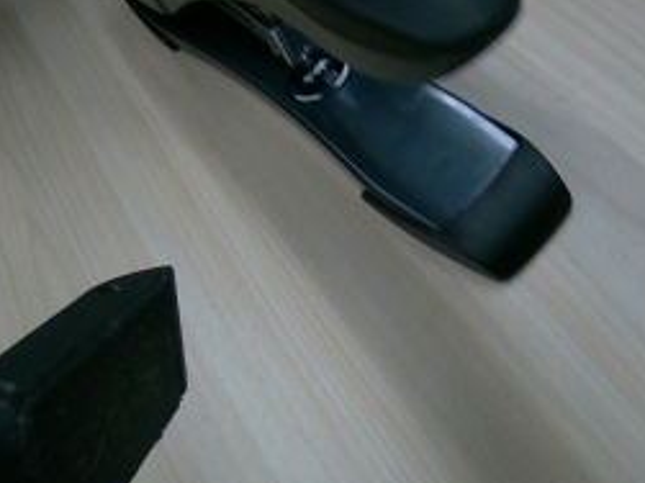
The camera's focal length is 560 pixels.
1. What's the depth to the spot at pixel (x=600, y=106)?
0.194 meters
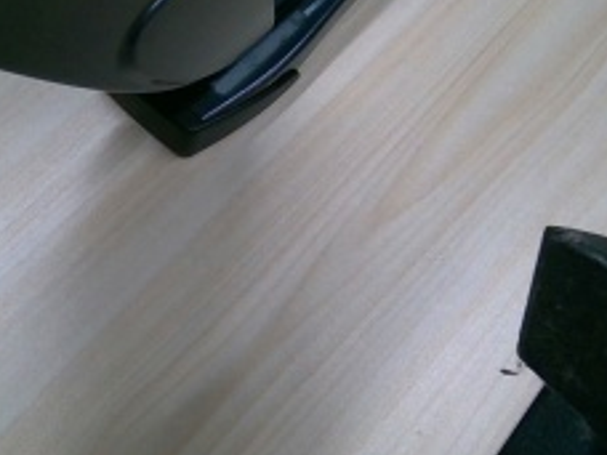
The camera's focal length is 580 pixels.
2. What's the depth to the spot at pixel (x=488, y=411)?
0.178 meters
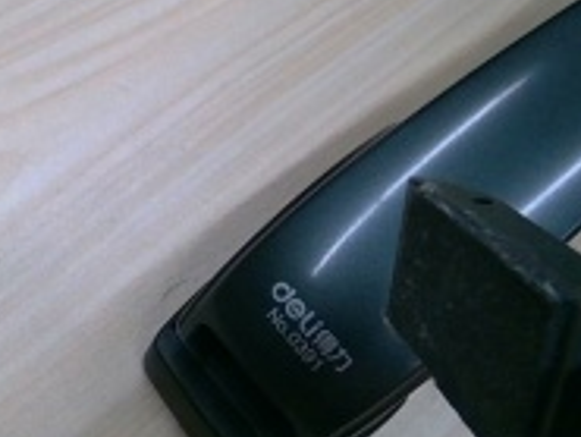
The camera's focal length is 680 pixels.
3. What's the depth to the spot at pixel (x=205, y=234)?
0.193 meters
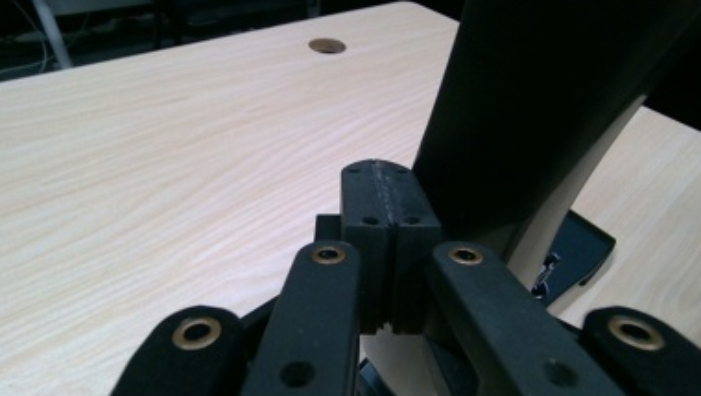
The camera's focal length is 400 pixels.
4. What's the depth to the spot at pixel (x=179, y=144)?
0.347 meters
